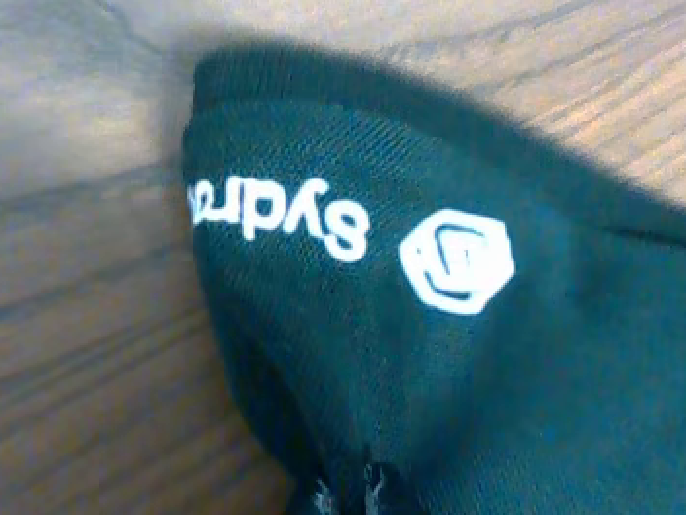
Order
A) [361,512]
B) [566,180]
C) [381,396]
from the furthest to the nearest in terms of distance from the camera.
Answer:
[566,180], [381,396], [361,512]

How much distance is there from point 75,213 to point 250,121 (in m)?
0.034

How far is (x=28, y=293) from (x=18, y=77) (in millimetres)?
39

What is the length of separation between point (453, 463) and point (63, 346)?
69 mm

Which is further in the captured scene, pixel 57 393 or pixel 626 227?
pixel 626 227

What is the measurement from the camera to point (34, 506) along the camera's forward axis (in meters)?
0.096

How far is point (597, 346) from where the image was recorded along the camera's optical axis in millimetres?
130

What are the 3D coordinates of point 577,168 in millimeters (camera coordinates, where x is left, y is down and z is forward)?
(-53, -20, 141)

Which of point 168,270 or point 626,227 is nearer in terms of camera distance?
point 168,270

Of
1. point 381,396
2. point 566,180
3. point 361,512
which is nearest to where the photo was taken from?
point 361,512

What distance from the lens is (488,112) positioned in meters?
0.139

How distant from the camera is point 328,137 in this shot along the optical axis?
11.5cm

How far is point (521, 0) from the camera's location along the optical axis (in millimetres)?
151

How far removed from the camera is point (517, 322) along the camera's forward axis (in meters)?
0.125

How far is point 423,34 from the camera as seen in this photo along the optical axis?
0.140 meters

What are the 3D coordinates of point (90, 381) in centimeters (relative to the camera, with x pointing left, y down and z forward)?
(4.1, 2.0, 10.3)

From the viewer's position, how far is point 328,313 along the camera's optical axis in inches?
4.32

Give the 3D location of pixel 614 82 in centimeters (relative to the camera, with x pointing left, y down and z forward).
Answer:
(-6.6, -4.3, 15.4)

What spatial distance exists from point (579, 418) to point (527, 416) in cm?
1.2

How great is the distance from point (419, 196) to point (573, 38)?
0.066 meters

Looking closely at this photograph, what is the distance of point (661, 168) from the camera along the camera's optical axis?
0.151 m

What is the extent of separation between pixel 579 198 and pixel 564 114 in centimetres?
2.1
